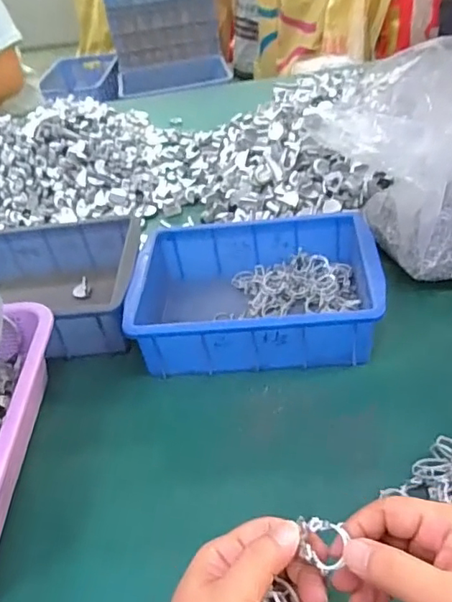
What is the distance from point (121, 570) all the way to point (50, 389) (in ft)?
0.67

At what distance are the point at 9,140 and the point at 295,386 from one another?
1.904 ft

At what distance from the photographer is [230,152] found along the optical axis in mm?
811

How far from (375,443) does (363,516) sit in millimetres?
177

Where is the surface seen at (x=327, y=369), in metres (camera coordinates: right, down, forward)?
(0.098, 0.067, 0.511)

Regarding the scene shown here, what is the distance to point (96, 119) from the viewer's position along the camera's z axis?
0.86 metres

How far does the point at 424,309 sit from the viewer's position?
0.56 m

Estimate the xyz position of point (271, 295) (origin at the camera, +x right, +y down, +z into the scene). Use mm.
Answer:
(49, -6, 573)

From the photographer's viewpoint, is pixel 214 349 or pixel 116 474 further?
pixel 214 349

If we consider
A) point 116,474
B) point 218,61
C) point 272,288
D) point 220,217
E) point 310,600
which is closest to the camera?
point 310,600

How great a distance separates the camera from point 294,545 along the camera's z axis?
0.28m

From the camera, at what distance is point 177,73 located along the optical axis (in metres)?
2.59

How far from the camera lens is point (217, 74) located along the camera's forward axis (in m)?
2.57

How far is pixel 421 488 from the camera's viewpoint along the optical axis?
392mm

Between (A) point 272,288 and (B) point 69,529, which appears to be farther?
(A) point 272,288

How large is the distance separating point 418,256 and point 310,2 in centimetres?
189.2

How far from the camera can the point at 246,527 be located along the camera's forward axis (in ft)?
1.02

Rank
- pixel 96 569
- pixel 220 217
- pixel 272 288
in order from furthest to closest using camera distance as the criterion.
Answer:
pixel 220 217
pixel 272 288
pixel 96 569

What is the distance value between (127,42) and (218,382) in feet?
7.84

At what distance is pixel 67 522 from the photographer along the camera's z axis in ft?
1.39

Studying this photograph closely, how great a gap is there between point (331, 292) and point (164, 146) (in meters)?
0.50

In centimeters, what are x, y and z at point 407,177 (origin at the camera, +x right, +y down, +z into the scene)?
(19.5, -13.2, 57.2)

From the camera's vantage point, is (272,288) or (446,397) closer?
(446,397)
